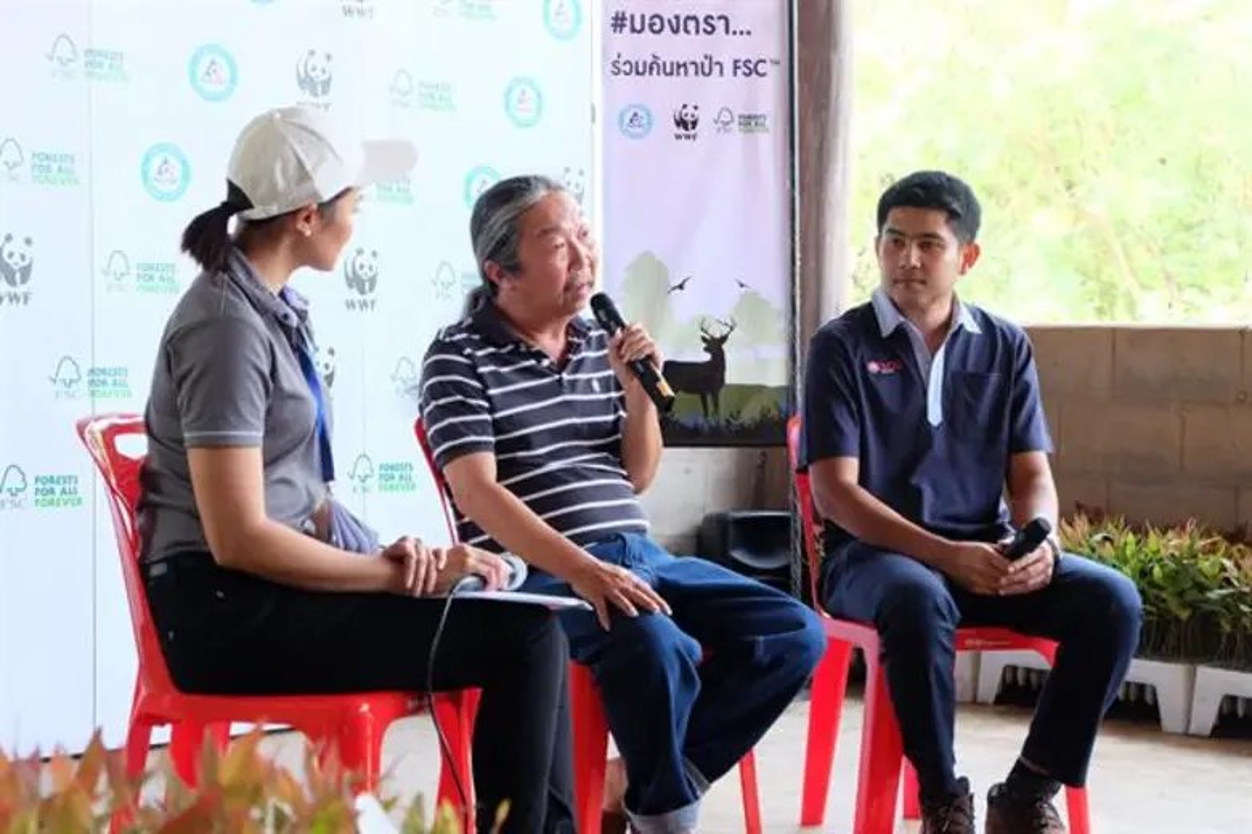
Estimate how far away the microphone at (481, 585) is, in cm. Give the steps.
Opposite edges: (457, 595), (517, 556)
Physical size parallel to the image plane ≈ 10.4 cm
Size in pixels = √((517 − 457)² + (595 − 556)²) = 72 px
Focal length ≈ 2610 px
Distance from the camera = focal length × physical size ÷ size in pixels = 2610 × 10.4 ÷ 72 = 377.0 cm
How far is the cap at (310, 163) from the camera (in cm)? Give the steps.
Opposite edges: (235, 213), (417, 159)
Physical size parallel to the image plane ≈ 27.6 cm
Size in pixels = √((417 − 235)² + (213 − 159)²) = 190 px
Distance from the camera = focal length × physical size ÷ size in pixels = 2610 × 27.6 ÷ 190 = 379.1 cm
